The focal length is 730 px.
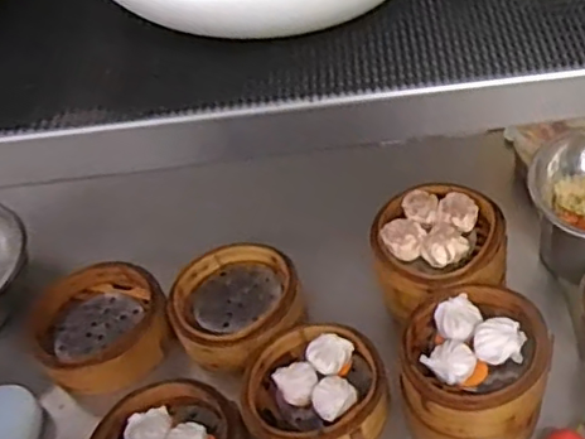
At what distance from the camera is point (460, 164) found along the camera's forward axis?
1123 millimetres

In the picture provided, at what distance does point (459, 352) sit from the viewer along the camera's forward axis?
0.666m

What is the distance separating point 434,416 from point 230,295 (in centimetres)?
33.5

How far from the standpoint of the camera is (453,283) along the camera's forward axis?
737mm

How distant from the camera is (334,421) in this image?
71.7cm

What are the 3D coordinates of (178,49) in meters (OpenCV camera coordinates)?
(-0.050, -0.079, 0.369)

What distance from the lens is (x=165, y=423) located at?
0.761 metres

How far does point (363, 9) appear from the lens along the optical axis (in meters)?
0.332

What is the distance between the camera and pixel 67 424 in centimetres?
86.8

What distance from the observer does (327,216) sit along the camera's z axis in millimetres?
1152

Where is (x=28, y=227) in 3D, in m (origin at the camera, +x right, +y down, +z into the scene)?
(-0.307, 0.014, 0.976)

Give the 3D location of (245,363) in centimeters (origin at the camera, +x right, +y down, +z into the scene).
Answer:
(-4.5, 15.9, 81.5)

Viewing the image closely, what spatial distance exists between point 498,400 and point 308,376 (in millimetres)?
203

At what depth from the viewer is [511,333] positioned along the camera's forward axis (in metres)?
0.658

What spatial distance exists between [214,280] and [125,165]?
0.212 meters
